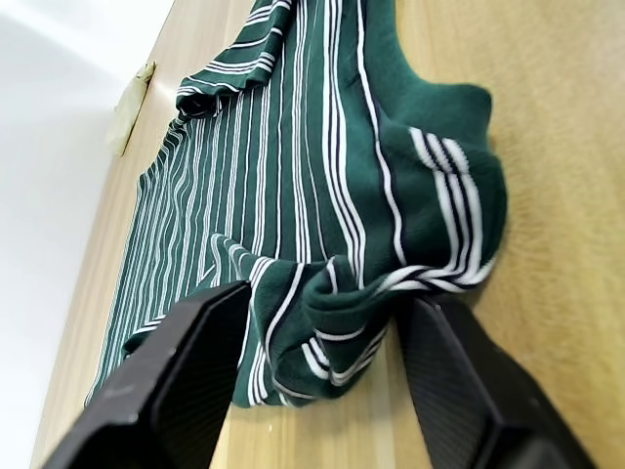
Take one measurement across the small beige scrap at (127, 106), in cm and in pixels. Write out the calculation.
Real size ≈ 19.0 cm
Endpoints: (111, 151), (143, 65)
Size in pixels = sqrt((143 - 111)^2 + (151 - 65)^2) = 92 px
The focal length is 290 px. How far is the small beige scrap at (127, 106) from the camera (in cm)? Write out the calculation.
Depth = focal length * real size / size in pixels = 290 * 19.0 / 92 = 59.9 cm
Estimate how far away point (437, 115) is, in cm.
9.5
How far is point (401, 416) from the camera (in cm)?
9.4
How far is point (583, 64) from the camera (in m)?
0.08
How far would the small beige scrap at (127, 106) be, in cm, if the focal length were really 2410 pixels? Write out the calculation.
Depth = focal length * real size / size in pixels = 2410 * 19.0 / 92 = 497.7 cm
